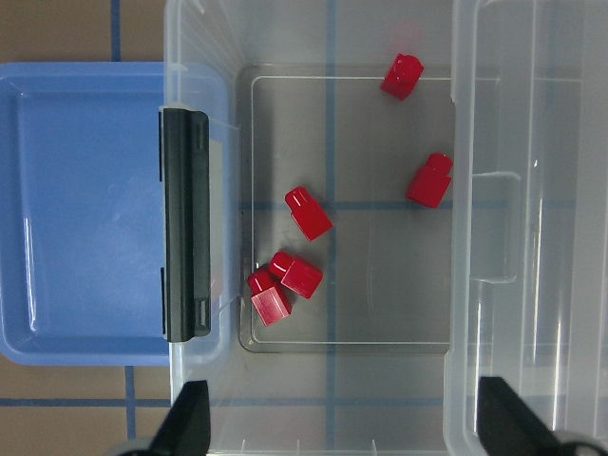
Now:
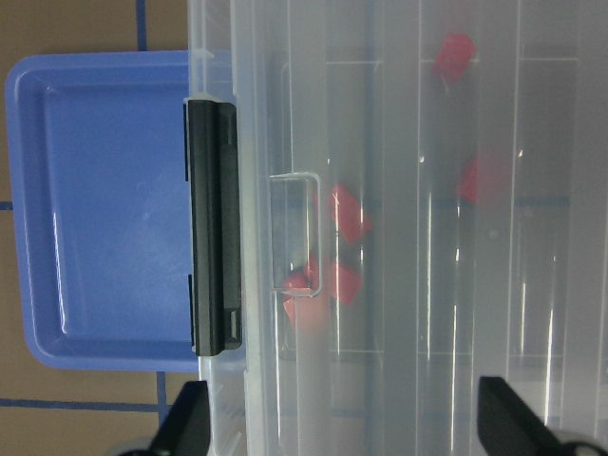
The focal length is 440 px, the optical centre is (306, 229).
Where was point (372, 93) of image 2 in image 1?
[331, 105]
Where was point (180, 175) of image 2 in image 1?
[152, 178]
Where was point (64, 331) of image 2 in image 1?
[32, 328]
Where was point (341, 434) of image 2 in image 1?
[303, 422]
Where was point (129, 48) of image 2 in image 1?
[104, 59]
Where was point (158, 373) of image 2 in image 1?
[126, 368]
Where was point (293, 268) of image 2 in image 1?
[258, 265]
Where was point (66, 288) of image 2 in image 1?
[35, 287]
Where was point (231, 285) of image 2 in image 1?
[201, 276]
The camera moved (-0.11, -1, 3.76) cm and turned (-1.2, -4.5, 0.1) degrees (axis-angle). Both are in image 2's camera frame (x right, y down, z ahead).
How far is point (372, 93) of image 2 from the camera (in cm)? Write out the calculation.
In image 1: (331, 105)
Lens distortion: small
With the camera's turn undone = (331, 105) rotated by (1.2, 4.5, -0.1) degrees = (366, 94)
Shift in x = 366 - 372 = -6 px, too small to triangulate
Depth: about 44.8 cm
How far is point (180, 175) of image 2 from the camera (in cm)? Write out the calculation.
In image 1: (152, 178)
Lens distortion: small
With the camera's turn undone = (152, 178) rotated by (1.2, 4.5, -0.1) degrees = (189, 170)
Shift in x = 189 - 180 = 9 px, too small to triangulate
Depth: about 47.5 cm
